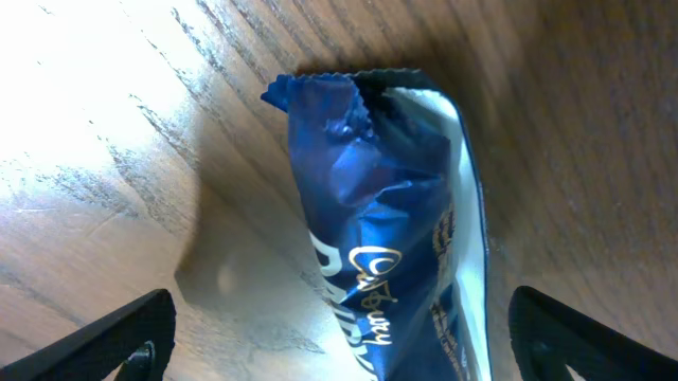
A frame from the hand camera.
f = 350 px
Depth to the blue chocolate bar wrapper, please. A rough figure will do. 0.05m
